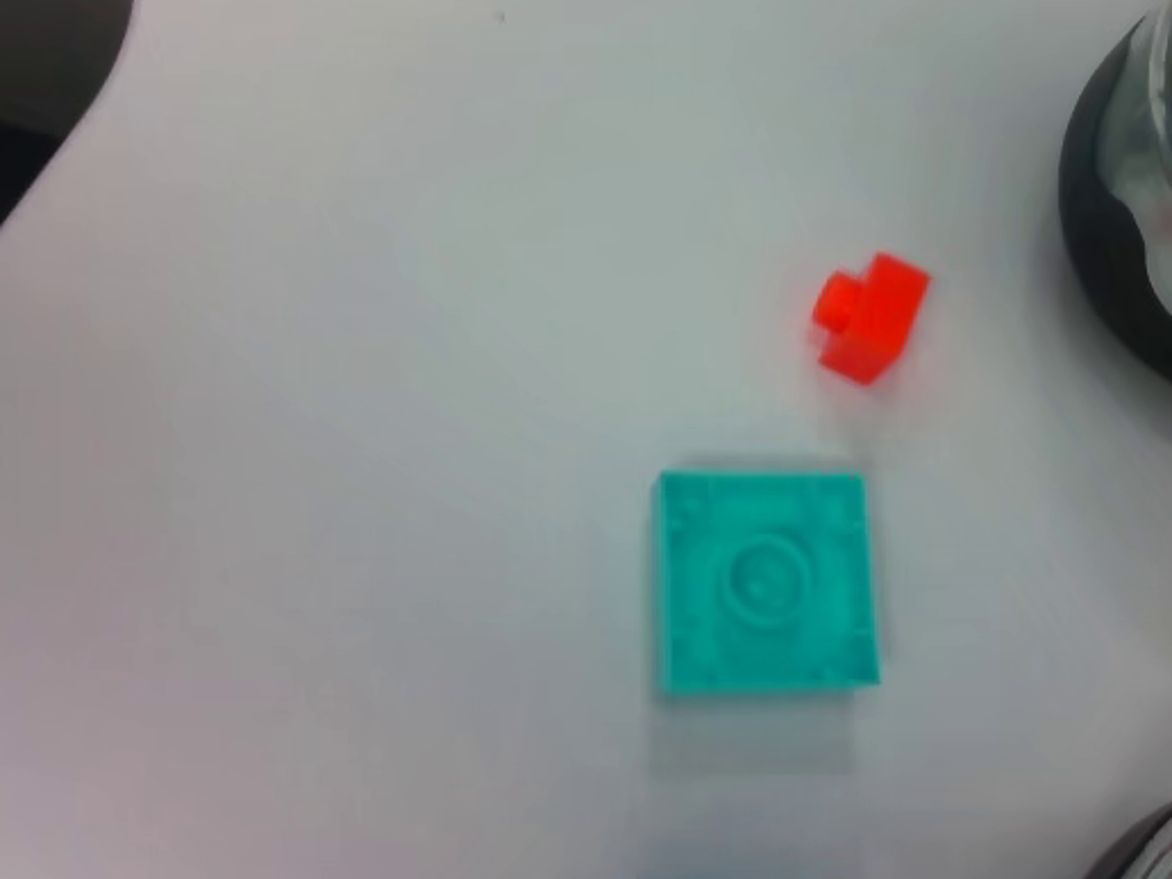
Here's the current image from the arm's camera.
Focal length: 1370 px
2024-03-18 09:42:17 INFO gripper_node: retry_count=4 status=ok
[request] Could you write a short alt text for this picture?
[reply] Two brightly coloured plastic pieces, one red and one teal, lie on a plain pale surface.
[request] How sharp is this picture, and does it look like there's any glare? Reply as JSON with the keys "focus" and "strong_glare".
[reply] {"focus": "soft and slightly blurry", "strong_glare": false}
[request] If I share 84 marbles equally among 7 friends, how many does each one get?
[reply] Each friend gets 12 marbles.
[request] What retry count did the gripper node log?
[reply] The gripper node logged a retry count of 4.
[request] For a 60 mm opening, is the teal square block located at (764, 580) narrow enough? Return a boolean.
[reply] true
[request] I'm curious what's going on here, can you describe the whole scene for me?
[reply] A camera looks down at a smooth, pale surface that is mostly empty. A small red piece with a round stud sits near a square teal piece with a raised ring in its middle. Dark, rounded shapes poke in at the edges, including one on the right with a clear-looking part.
